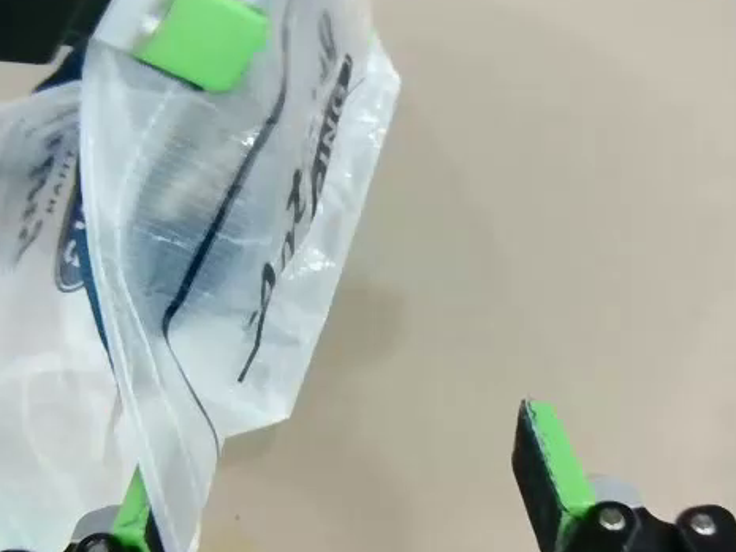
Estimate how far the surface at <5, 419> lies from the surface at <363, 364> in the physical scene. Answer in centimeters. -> roughly 27.3 cm
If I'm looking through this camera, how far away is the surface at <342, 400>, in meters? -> roughly 0.390 m
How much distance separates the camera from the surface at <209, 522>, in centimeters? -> roughly 38.2 cm
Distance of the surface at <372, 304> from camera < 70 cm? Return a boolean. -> true
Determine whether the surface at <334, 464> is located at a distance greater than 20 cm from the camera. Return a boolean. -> true
